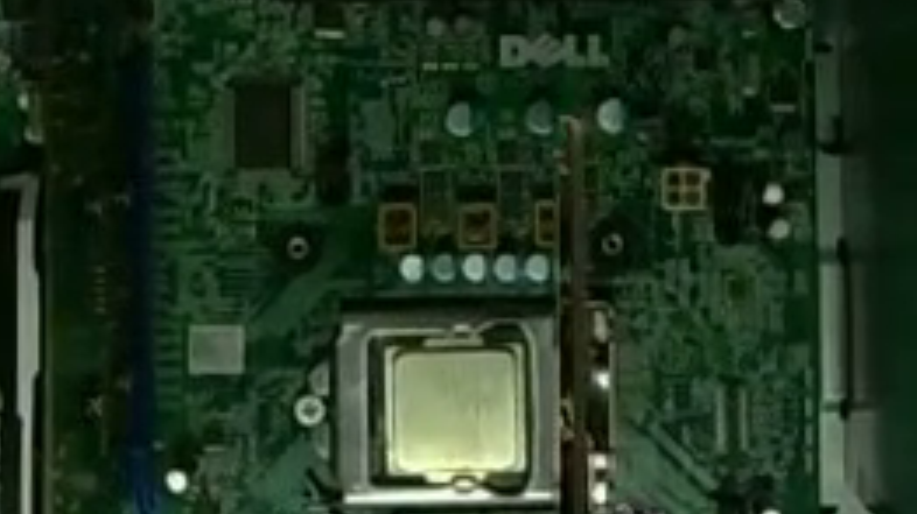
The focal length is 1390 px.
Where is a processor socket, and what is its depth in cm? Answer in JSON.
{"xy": [446, 393], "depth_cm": 32.6}
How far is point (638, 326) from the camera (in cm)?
33.3
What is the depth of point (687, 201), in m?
0.333
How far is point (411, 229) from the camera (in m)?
0.326
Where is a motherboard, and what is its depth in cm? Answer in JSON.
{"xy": [190, 263], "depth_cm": 33.1}
